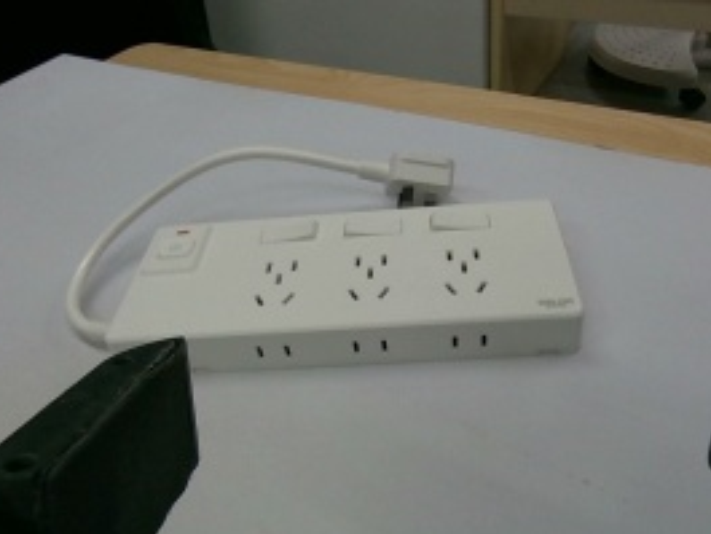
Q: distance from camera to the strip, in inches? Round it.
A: 11
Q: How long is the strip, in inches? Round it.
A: 8
